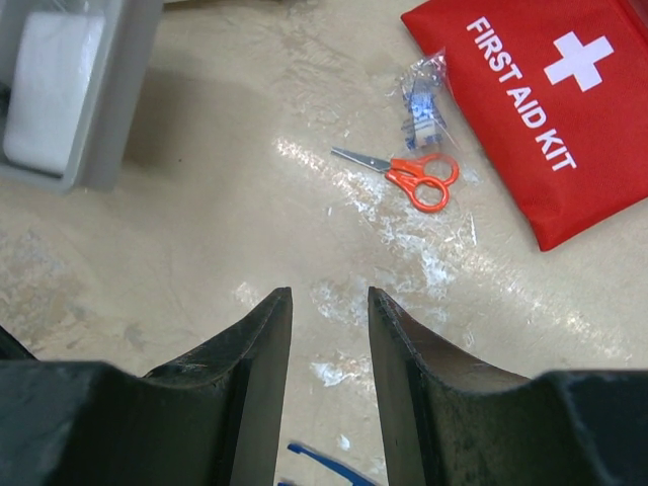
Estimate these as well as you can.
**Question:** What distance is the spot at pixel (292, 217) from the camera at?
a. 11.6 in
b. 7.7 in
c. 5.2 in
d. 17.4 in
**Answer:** a

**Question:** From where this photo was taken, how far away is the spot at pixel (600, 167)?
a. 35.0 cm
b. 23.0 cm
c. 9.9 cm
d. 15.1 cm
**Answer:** b

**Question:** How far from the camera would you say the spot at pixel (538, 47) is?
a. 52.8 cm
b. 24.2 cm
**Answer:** b

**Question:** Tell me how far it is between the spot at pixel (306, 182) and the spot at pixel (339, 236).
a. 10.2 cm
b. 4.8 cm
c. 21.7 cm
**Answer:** b

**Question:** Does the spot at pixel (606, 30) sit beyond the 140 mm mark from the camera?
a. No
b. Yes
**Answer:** b

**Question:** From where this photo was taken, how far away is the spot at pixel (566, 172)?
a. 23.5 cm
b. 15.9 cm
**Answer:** a

